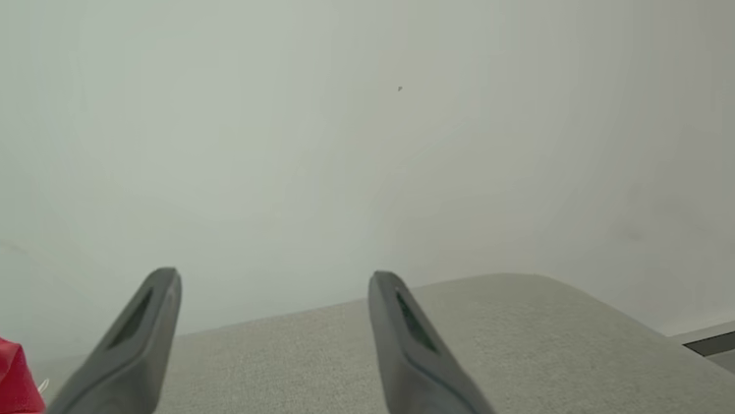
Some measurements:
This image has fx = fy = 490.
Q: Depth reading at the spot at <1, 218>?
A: approx. 546mm
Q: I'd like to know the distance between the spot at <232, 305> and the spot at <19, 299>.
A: approx. 291mm
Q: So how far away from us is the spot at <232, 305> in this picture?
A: approx. 651mm
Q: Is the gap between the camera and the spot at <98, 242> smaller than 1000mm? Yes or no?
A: yes
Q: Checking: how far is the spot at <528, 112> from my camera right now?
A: approx. 703mm
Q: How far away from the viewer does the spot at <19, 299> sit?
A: approx. 569mm
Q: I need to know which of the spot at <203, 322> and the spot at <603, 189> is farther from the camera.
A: the spot at <603, 189>
